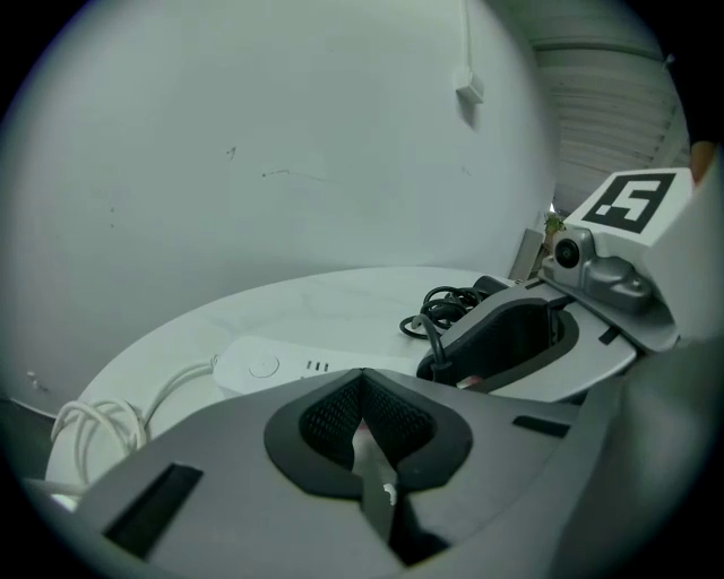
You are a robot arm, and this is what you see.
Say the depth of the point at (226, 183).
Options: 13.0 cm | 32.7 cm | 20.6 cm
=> 20.6 cm
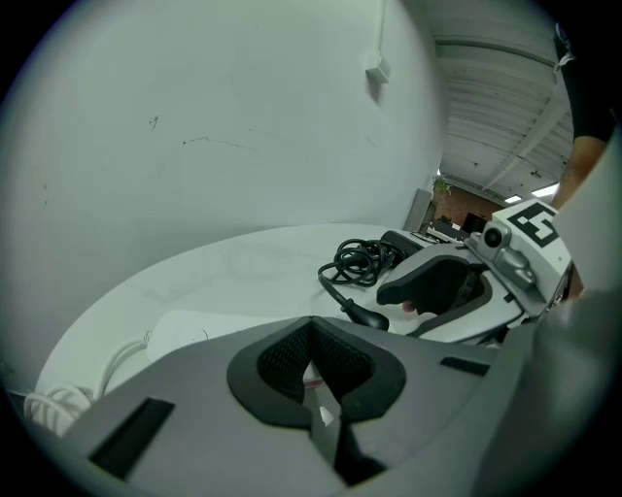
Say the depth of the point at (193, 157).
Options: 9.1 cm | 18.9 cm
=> 18.9 cm
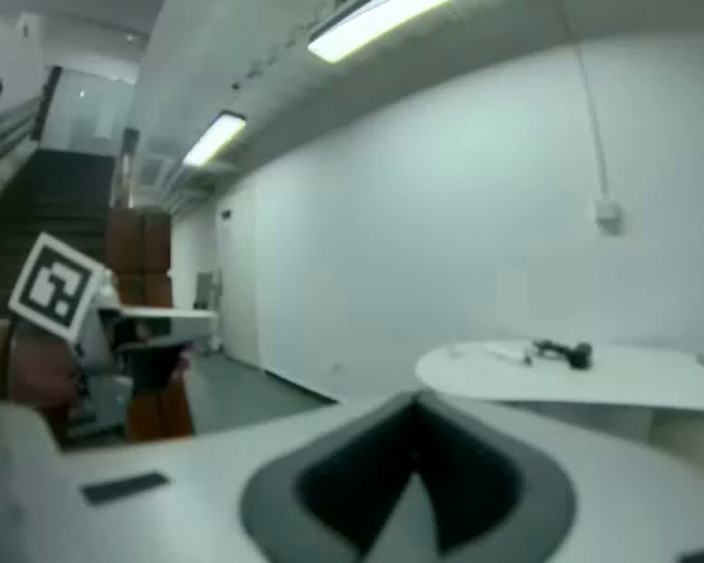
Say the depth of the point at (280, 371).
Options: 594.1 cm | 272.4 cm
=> 272.4 cm
